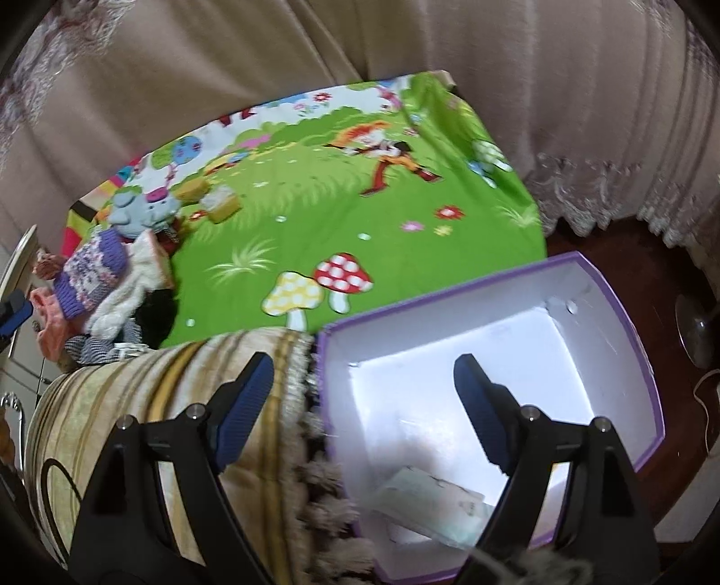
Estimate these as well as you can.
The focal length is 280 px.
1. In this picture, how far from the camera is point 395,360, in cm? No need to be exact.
33
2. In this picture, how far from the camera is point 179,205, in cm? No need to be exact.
33
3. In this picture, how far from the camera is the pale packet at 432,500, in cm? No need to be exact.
17
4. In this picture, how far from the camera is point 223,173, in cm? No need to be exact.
50
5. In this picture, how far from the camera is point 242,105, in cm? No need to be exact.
57
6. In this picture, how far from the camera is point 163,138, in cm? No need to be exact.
55
